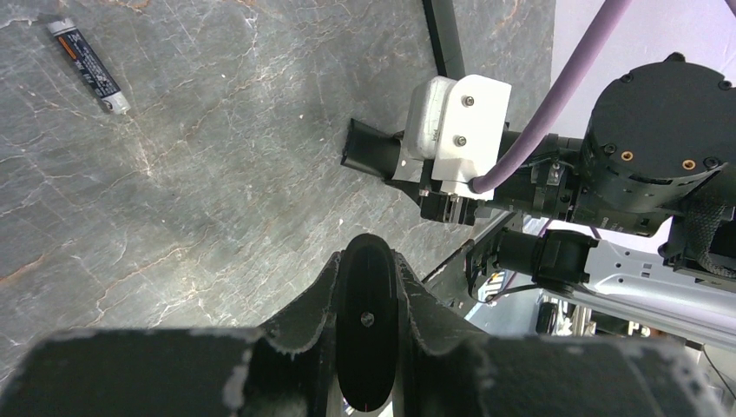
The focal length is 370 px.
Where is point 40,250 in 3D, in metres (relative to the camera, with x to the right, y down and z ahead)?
(-0.155, 0.019, 0.172)

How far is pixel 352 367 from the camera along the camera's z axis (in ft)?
0.290

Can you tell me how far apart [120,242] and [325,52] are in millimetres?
186

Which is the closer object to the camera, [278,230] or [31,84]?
[31,84]

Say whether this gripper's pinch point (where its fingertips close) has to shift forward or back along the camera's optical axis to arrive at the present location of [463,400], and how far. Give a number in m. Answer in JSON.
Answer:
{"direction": "back", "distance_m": 0.108}

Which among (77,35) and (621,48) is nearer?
(77,35)

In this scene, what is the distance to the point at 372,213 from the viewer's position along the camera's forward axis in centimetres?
35.5

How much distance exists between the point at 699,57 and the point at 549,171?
0.578 meters

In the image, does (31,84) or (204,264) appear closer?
(31,84)

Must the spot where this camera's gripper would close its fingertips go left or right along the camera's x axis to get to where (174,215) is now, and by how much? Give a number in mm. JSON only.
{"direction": "left", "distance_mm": 113}

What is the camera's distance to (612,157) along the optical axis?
0.165 meters

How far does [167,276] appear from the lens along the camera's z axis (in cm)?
21.8

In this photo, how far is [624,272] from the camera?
1.528 ft

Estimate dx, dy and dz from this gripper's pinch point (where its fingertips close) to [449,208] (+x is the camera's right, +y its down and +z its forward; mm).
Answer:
(51, -20, 92)

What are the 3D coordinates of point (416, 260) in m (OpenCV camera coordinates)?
(0.049, 0.059, 0.430)

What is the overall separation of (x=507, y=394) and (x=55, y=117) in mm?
214

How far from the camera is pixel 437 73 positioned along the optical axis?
0.396 m

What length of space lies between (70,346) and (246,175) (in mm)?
223

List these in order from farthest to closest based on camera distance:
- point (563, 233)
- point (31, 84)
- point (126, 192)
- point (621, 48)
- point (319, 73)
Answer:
point (621, 48)
point (563, 233)
point (319, 73)
point (126, 192)
point (31, 84)

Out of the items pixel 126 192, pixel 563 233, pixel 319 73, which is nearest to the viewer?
pixel 126 192

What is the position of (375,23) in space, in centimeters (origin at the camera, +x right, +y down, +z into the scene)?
(0.1, -15.5, 31.3)

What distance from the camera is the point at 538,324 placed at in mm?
905

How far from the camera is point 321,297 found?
0.316 feet

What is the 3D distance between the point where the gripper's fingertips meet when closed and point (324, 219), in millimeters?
163

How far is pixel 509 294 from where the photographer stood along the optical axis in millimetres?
689

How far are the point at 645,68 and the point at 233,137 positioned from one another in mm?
223

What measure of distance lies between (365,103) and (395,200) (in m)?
0.103
